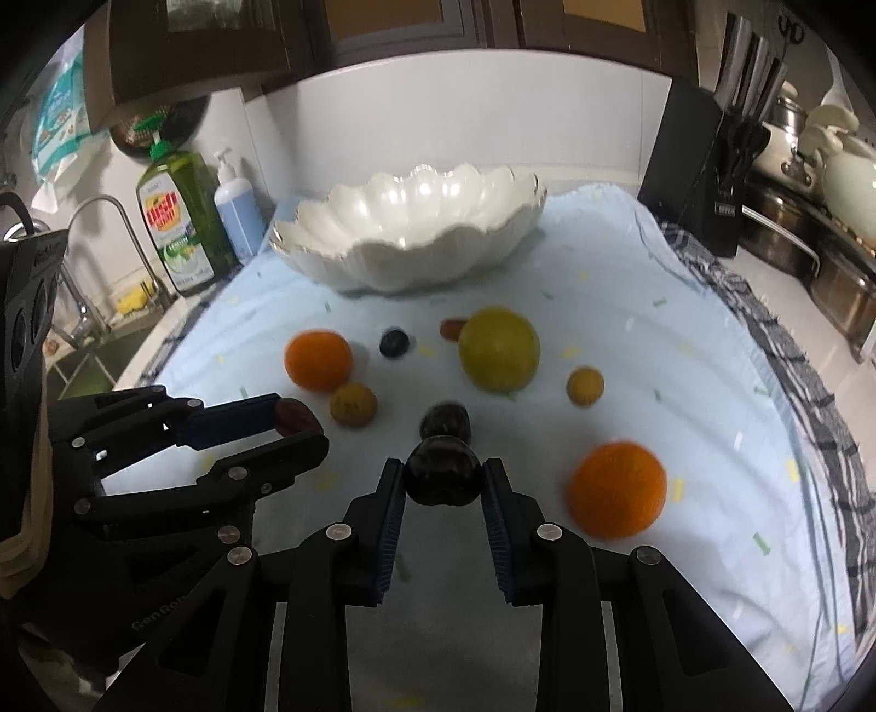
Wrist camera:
Query: Should a person facing the camera turn right to look at the pale blue cloth at column 609, row 300?
1: no
2: yes
Result: 1
Query: In a 1x2 grid whose cells are indexed by decreasing x, which cell contains the knife block at column 685, row 189, column 0 or column 1?
1: column 1
2: column 0
Result: 2
Query: For the knife block at column 685, row 189 and the green round fruit at column 500, row 349 to be equally far from the camera by moving only the green round fruit at column 500, row 349, should the green round fruit at column 500, row 349 go toward the camera or away from the camera?
1: away from the camera
2: toward the camera
Result: 1
Query: A robot ignoring depth compares the image sizes of the green round fruit at column 500, row 349 and the knife block at column 685, row 189. Would it overestimate or underestimate the true size of the green round fruit at column 500, row 349 relative to the knife block at column 685, row 189?
1: overestimate
2: underestimate
Result: 1
Query: If the goal is to get the knife block at column 685, row 189 farther from the photo's vertical midline, should I tap its left or right side?
1: right
2: left
Result: 2
